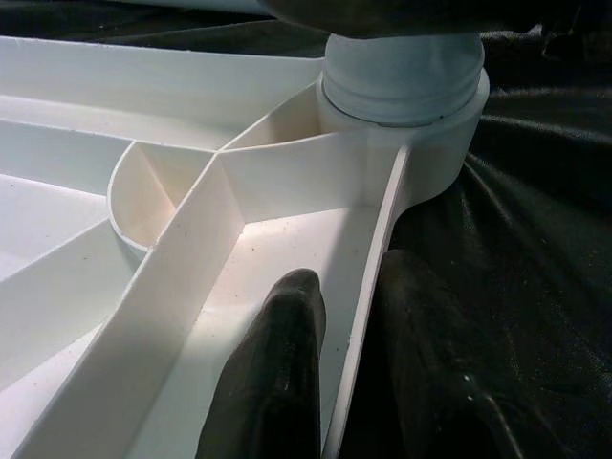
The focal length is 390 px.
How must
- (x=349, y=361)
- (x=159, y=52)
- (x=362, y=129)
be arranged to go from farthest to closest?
(x=159, y=52), (x=362, y=129), (x=349, y=361)

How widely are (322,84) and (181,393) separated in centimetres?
10.5

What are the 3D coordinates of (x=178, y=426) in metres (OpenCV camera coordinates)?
(-0.035, 0.053, 0.105)

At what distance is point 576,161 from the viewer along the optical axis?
13.5 centimetres

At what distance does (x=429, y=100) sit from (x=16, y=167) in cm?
18.6

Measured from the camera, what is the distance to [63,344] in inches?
4.89

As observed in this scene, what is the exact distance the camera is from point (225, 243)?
0.452 feet

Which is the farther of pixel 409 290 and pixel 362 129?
pixel 362 129

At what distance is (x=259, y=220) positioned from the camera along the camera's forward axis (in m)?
0.148

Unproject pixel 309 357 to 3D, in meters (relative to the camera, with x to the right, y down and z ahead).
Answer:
(0.000, 0.022, 0.068)

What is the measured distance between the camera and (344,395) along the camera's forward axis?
0.068m

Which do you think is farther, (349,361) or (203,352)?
(203,352)

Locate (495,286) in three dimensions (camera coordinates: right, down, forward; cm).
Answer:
(5.4, 1.6, 11.2)

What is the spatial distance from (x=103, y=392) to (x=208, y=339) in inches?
1.32

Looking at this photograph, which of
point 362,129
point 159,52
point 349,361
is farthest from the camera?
point 159,52

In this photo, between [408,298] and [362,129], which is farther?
[362,129]

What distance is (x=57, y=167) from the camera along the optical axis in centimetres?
17.0

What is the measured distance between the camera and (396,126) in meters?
0.113

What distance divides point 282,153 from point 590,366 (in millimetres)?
102

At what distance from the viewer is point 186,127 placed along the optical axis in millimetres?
193

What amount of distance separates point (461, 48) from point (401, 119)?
0.075 ft

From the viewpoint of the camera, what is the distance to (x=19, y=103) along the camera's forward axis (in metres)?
0.230

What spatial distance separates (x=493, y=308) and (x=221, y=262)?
8.7cm
